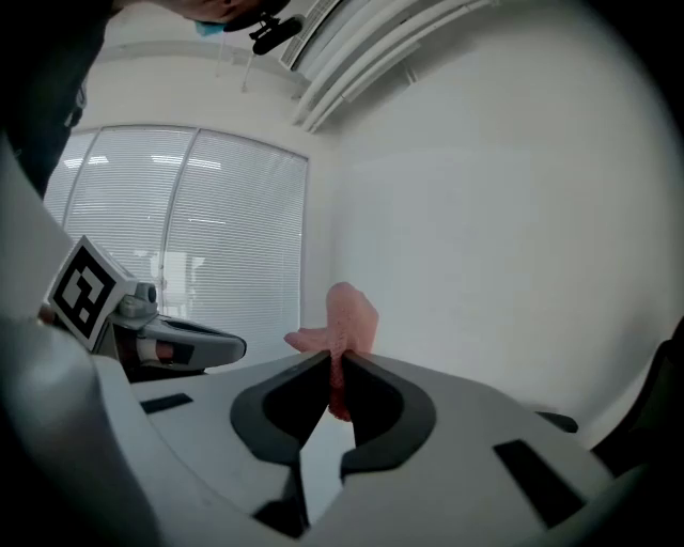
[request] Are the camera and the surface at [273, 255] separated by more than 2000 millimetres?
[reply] Nope.
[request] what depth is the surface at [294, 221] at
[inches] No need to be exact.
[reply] 56 inches.
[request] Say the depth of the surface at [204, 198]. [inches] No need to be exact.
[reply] 39 inches.
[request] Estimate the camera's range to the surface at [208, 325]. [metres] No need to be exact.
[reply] 0.98 metres.
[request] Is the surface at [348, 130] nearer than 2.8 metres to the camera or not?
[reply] Yep.
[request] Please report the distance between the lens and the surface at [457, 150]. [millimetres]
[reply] 622 millimetres.
